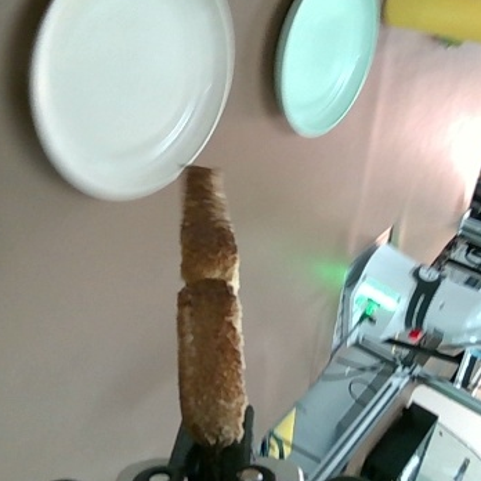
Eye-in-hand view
(1) What depth would a depth sensor at the camera report for the toast slice, in m?
Solution: Around 0.136 metres.
(2) What depth would a depth sensor at the camera report for the beige plate, in m?
Solution: Around 0.436 metres.
(3) Quick one: is the toast slice under 0.034 metres wide? (Y/N)
Solution: Y.
(4) Give me the direct distance from the beige plate at pixel (133,65) to the toast slice at pixel (210,322). Measure in m.
Solution: Around 0.351 metres.
